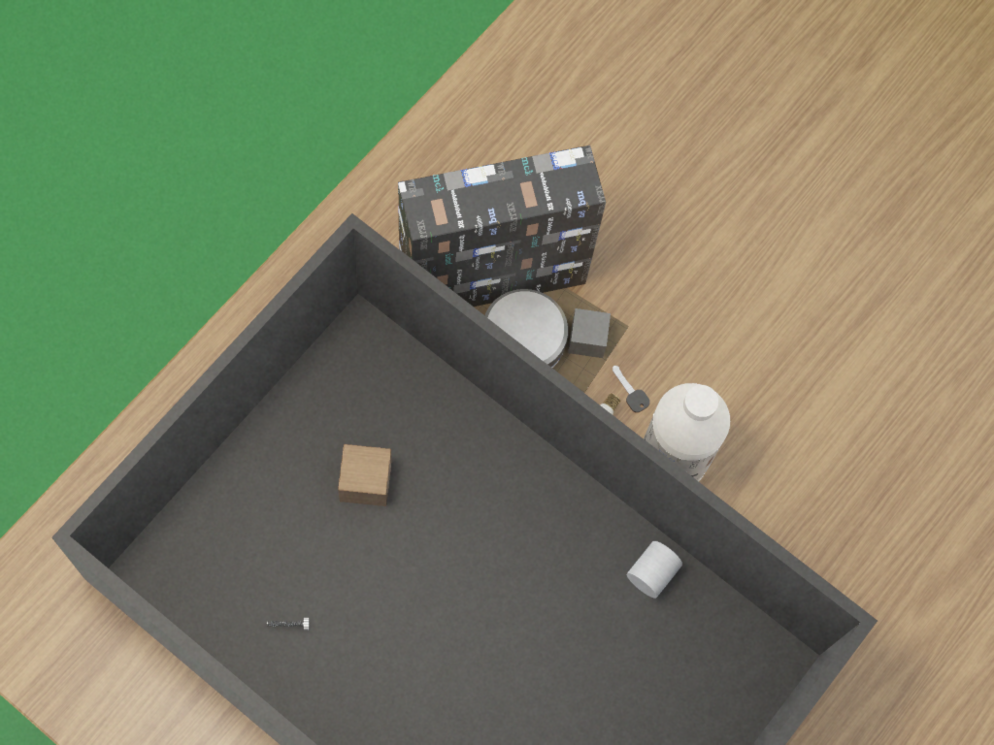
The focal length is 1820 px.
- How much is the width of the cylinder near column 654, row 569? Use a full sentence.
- A grasp on the cylinder near column 654, row 569 requires a jaw opening of about 0.05m.
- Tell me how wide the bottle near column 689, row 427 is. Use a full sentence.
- The real-world width of the bottle near column 689, row 427 is close to 0.07m.
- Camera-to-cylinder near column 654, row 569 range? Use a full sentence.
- The scene depth at the cylinder near column 654, row 569 is 1.72m.
